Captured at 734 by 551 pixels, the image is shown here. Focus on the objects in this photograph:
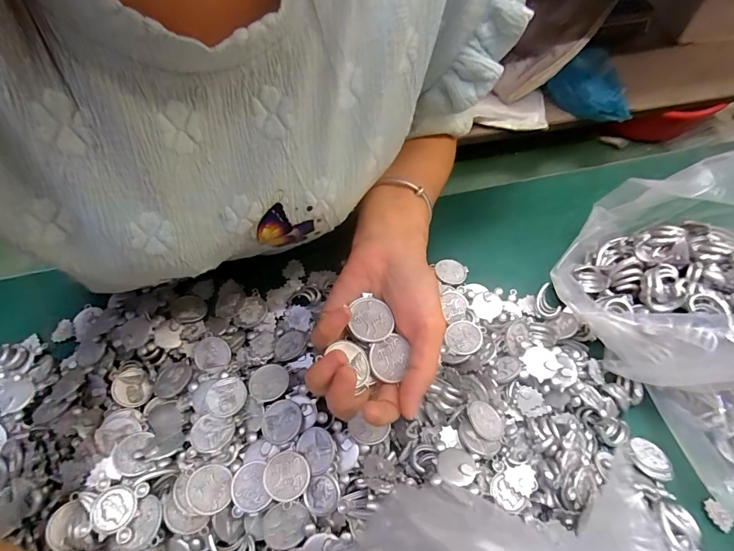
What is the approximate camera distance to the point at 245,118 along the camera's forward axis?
0.209 meters

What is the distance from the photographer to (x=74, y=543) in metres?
0.244

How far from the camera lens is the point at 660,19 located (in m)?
1.245

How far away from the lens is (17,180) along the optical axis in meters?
0.179

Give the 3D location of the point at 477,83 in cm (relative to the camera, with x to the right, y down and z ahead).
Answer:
(7.5, -13.0, 27.2)

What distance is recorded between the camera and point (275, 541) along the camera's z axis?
9.92 inches

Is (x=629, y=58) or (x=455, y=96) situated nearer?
(x=455, y=96)

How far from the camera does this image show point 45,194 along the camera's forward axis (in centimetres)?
19.0

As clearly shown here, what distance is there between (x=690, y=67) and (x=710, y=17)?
138 mm

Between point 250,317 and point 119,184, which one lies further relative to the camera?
point 250,317

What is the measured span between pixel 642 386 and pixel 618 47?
1483 millimetres

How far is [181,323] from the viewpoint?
345 millimetres

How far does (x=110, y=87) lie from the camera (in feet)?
0.551

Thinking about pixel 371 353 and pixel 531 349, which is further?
pixel 531 349

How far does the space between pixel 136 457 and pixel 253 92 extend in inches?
9.69

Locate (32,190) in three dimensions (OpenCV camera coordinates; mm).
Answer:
(-155, -39, 186)

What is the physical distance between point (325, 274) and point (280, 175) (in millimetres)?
154

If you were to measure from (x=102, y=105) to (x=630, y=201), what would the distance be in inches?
15.02

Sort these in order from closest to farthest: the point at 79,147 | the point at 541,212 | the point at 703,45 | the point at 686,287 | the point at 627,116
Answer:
the point at 79,147 < the point at 686,287 < the point at 541,212 < the point at 627,116 < the point at 703,45

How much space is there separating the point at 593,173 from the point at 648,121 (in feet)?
3.841

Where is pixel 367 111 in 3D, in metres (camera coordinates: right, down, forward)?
(0.001, -0.094, 0.230)

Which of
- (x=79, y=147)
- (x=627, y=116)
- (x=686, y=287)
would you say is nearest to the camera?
(x=79, y=147)

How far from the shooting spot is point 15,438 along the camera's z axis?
294mm
